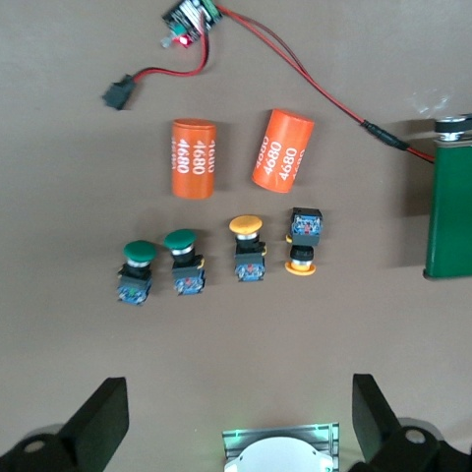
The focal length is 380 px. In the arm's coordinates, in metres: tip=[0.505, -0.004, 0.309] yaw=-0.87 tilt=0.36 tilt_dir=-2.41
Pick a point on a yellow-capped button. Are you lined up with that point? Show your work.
Yellow-capped button: at (245, 225)
Where the gripper would land: (253, 176)
Error right in the picture ≈ -0.011 m
Error up in the picture ≈ -0.051 m
Picture right, in the arm's axes = (cos(yaw), sin(yaw)) = (cos(-0.87), sin(-0.87)) = (0.645, -0.764)
Picture up, in the arm's axes = (-sin(yaw), cos(yaw)) = (0.764, 0.645)
Move = error right × picture right + error up × picture up = -0.011 × (0.645, -0.764) + (-0.051) × (0.764, 0.645) = (-0.046, -0.024) m
Target = tip + move = (0.505, -0.004) + (-0.046, -0.024) = (0.459, -0.028) m
Length of the move = √((-0.046)² + (-0.024)²) = 0.052 m
Lined up (within 0.02 m)? 0.052 ≥ 0.02, so no
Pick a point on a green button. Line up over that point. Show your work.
Green button: at (140, 251)
Where the gripper would land: (253, 176)
Error right in the picture ≈ -0.141 m
Error up in the picture ≈ -0.083 m
Picture right, in the arm's axes = (cos(yaw), sin(yaw)) = (cos(-0.87), sin(-0.87)) = (0.645, -0.764)
Picture up, in the arm's axes = (-sin(yaw), cos(yaw)) = (0.764, 0.645)
Move = error right × picture right + error up × picture up = -0.141 × (0.645, -0.764) + (-0.083) × (0.764, 0.645) = (-0.154, 0.054) m
Target = tip + move = (0.505, -0.004) + (-0.154, 0.054) = (0.351, 0.050) m
Length of the move = √((-0.154)² + 0.054²) = 0.163 m
Already lined up (within 0.02 m)? 0.163 ≥ 0.02, so no
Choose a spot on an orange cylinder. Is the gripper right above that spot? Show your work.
Orange cylinder: at (192, 133)
Where the gripper would land: (253, 176)
Error right in the picture ≈ -0.060 m
Error up in the picture ≈ 0.060 m
Picture right, in the arm's axes = (cos(yaw), sin(yaw)) = (cos(-0.87), sin(-0.87)) = (0.645, -0.764)
Picture up, in the arm's axes = (-sin(yaw), cos(yaw)) = (0.764, 0.645)
Move = error right × picture right + error up × picture up = -0.060 × (0.645, -0.764) + 0.060 × (0.764, 0.645) = (0.007, 0.085) m
Target = tip + move = (0.505, -0.004) + (0.007, 0.085) = (0.512, 0.081) m
Length of the move = √(0.007² + 0.085²) = 0.085 m
Lined up (within 0.02 m)? 0.085 ≥ 0.02, so no
